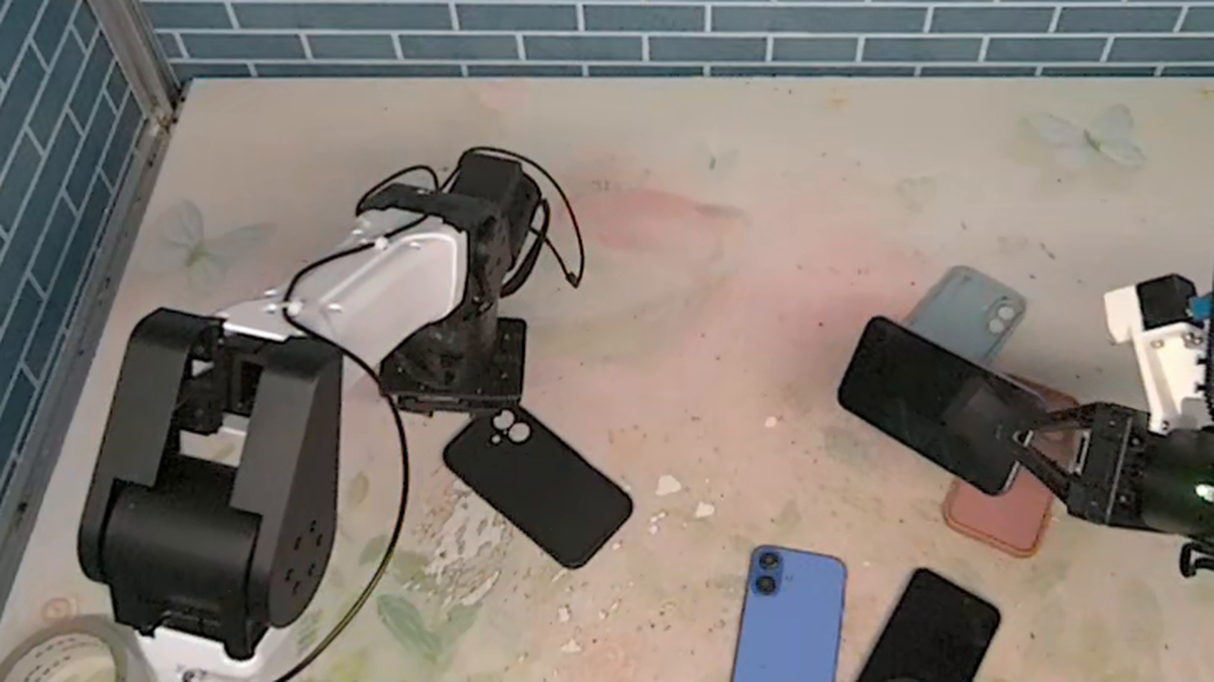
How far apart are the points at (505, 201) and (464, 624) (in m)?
0.314
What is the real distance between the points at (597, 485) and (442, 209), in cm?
33.1
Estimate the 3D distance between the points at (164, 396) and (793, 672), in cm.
51.0
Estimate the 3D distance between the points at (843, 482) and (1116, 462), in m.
0.330
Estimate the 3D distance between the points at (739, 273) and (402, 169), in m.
0.421
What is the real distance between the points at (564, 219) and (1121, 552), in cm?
49.2
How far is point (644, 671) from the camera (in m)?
0.869
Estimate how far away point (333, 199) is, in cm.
115.2
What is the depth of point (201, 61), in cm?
125.1
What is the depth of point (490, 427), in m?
0.996
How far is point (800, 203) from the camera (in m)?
1.143
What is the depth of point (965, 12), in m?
1.200
